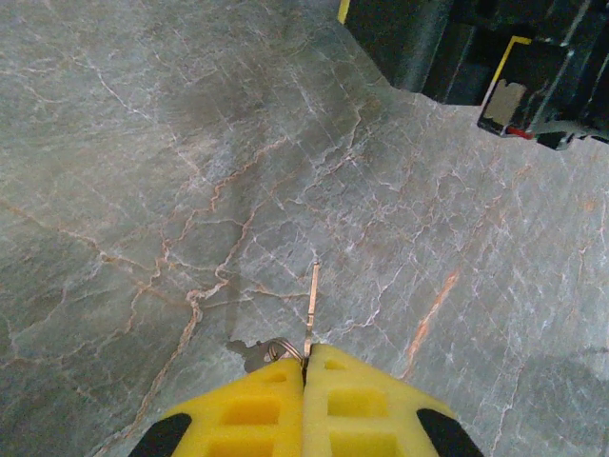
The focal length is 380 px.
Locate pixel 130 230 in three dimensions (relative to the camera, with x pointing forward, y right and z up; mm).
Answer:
(110, -50, 0)

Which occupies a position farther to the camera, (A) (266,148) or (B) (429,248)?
(B) (429,248)

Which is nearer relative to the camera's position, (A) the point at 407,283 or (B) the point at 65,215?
(B) the point at 65,215

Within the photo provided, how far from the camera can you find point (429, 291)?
0.180 m

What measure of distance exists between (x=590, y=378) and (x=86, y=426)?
31.9cm

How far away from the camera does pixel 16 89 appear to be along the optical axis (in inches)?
3.87

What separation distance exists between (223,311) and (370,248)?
0.231 ft

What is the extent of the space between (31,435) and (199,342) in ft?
0.152

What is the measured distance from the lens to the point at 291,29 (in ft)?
0.492

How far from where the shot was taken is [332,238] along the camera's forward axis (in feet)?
0.496

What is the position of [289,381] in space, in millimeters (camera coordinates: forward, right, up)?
(77, -2, -31)

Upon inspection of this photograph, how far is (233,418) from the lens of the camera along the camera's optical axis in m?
0.069

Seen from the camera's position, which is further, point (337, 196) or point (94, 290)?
point (337, 196)

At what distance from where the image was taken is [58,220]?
0.101 metres

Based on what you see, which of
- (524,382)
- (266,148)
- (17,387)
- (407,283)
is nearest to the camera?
(17,387)

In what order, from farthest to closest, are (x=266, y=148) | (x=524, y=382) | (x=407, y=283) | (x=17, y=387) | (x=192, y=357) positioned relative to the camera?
(x=524, y=382) > (x=407, y=283) > (x=266, y=148) > (x=192, y=357) > (x=17, y=387)

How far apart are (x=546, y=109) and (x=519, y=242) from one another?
0.171 m

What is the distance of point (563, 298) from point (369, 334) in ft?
0.598

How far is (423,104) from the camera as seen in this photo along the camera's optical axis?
19.1cm

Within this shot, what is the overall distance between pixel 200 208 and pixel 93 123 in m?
0.039

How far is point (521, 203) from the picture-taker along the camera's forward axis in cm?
23.7

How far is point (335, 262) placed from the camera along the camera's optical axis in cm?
15.1

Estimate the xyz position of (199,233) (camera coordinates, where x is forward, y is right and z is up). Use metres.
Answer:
(0.122, -0.033, -0.001)
